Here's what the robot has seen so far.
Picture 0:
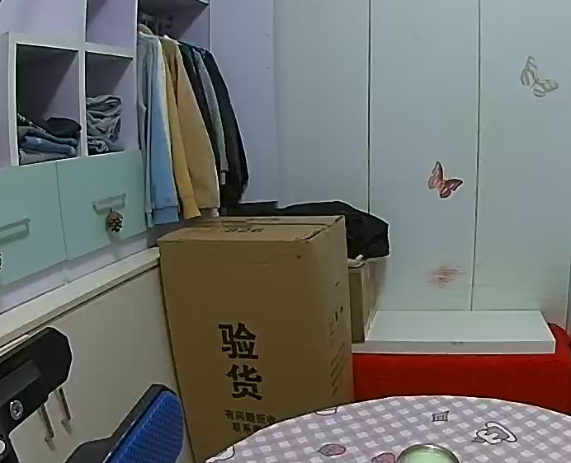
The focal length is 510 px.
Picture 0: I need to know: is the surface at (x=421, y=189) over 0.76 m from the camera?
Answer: Yes.
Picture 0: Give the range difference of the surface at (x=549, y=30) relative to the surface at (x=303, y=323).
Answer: Approximately 0.31 m.
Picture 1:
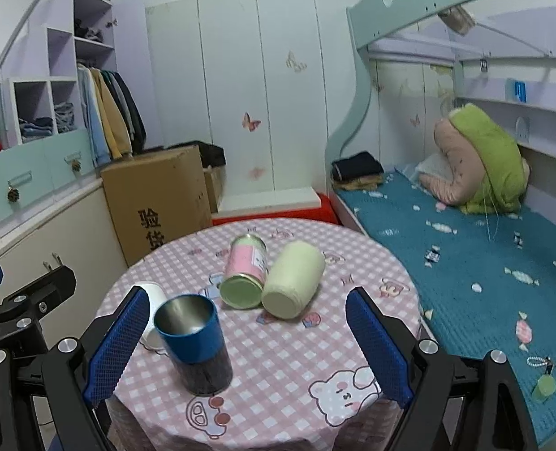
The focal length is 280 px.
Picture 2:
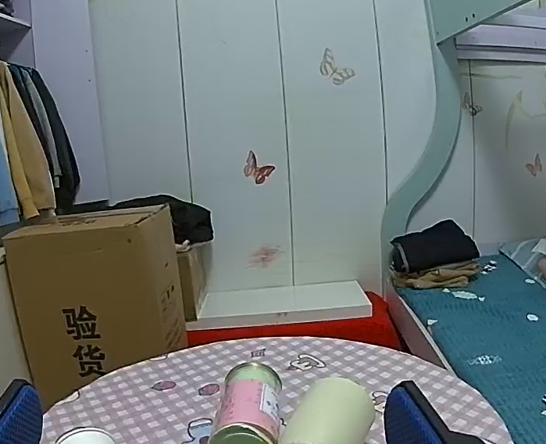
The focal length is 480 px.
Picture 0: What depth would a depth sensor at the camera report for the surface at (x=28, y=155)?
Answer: That's 1.04 m.
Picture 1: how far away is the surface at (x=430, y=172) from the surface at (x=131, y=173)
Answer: Best guess: 1.68 m.
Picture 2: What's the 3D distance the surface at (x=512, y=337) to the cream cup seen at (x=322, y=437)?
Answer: roughly 1.09 m
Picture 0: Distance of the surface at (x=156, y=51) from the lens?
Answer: Around 1.43 m.
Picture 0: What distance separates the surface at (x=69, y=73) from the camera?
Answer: It's 1.19 m away.
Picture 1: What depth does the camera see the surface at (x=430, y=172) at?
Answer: It's about 1.53 m away.
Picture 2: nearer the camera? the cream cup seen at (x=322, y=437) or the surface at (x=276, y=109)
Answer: That would be the cream cup seen at (x=322, y=437).
